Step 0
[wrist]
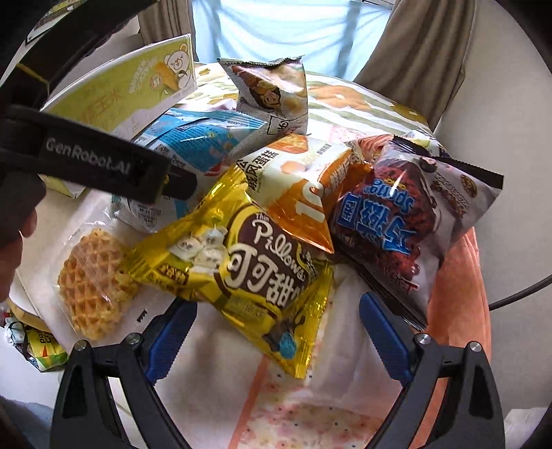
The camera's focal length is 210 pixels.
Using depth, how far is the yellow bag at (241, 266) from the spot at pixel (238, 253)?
Just about 0.2 inches.

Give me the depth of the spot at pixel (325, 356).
The camera is 4.6 inches from the spot at pixel (325, 356).

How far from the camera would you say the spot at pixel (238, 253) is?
That's 3.3 inches.

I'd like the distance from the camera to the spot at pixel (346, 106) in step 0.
The depth is 27.0 inches.

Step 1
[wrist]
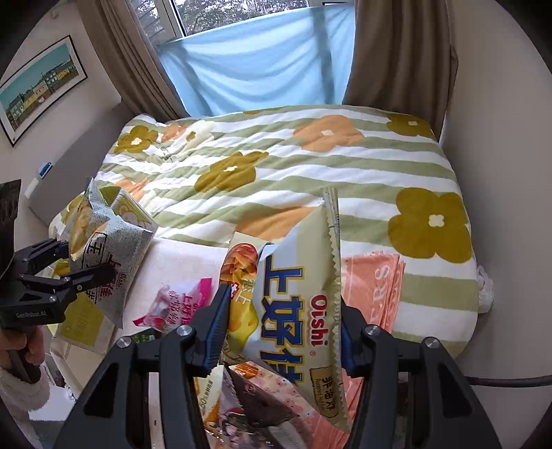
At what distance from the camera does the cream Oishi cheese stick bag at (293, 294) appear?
It's roughly 3.6 inches from the lens.

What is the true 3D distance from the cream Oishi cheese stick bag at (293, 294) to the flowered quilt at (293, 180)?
22.6 inches

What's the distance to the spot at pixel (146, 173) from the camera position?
The depth is 35.5 inches.

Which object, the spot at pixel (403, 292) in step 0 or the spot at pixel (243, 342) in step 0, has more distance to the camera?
The spot at pixel (243, 342) in step 0 is more distant.

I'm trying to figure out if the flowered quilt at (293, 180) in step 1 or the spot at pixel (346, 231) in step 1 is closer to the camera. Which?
The nearer one is the spot at pixel (346, 231) in step 1.

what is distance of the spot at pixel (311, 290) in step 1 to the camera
Maybe 3.5 inches.

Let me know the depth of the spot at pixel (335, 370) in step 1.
It's about 2.9 inches away.

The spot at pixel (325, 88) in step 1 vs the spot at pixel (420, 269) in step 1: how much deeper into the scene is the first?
The gap is 23.8 inches.

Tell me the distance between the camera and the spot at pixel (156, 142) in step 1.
39.6 inches or so.

